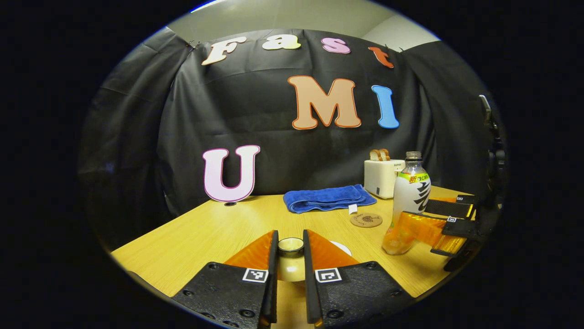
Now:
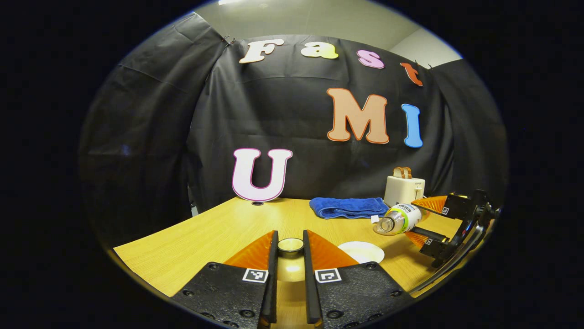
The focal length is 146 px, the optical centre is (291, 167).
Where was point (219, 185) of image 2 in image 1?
[191, 189]
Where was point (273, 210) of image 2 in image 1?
[246, 209]
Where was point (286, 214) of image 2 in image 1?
[259, 212]
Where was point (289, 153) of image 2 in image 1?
[256, 149]
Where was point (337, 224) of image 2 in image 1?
[310, 218]
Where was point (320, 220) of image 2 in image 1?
[292, 215]
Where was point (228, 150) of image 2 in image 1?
[196, 153]
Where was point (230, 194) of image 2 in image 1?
[203, 198]
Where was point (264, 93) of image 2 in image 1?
[226, 91]
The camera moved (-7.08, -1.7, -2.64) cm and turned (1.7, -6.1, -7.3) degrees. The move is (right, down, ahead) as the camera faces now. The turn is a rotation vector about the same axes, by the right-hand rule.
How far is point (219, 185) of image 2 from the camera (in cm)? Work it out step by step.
In image 1: (191, 189)
Lens distortion: too large to triangulate
Depth by eye ≈ 67.4 cm
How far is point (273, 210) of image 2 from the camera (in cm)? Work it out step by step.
In image 1: (246, 209)
Lens distortion: too large to triangulate
Depth by eye ≈ 53.1 cm
